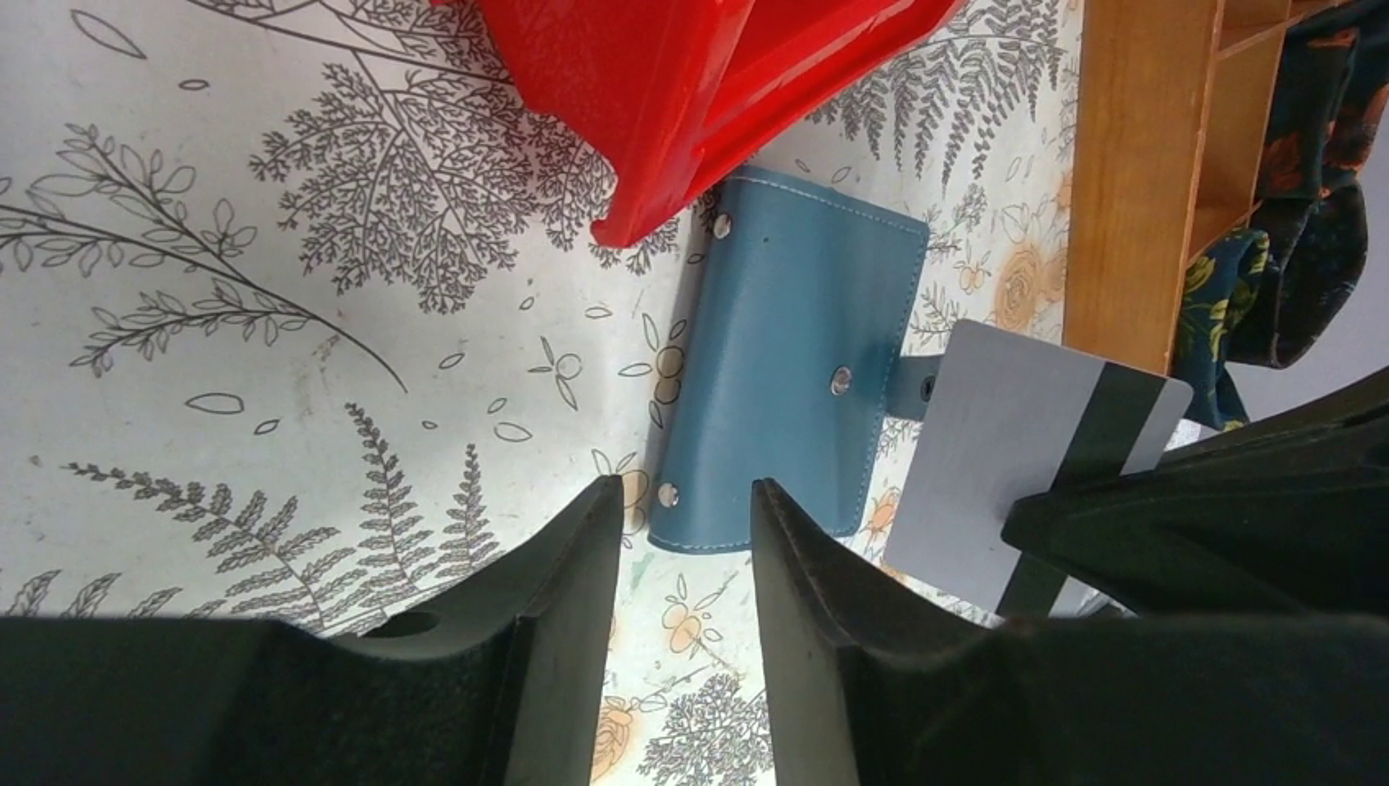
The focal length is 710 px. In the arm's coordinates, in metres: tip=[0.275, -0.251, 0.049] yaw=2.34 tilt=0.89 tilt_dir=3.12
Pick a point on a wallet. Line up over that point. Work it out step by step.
Wallet: pixel (813, 274)
Spot straight below the gripper: (579, 436)
Offset right in the picture: about 0.063 m
Offset up in the picture: about 0.038 m
Picture right, in the arm's axes = (cos(yaw), sin(yaw)) = (cos(2.34), sin(2.34)) = (-0.696, 0.718)
Picture up, in the arm's axes = (-sin(yaw), cos(yaw)) = (-0.718, -0.696)
Move = offset right * picture right + offset up * picture up = 0.063 * (-0.696, 0.718) + 0.038 * (-0.718, -0.696) = (-0.071, 0.019) m
Goal = tip + move = (0.275, -0.251) + (-0.071, 0.019) = (0.204, -0.232) m
Distance to move = sqrt((-0.071)^2 + 0.019^2) = 0.073 m
Lined up before the move (within 0.02 m)? 0.073 >= 0.02, so no
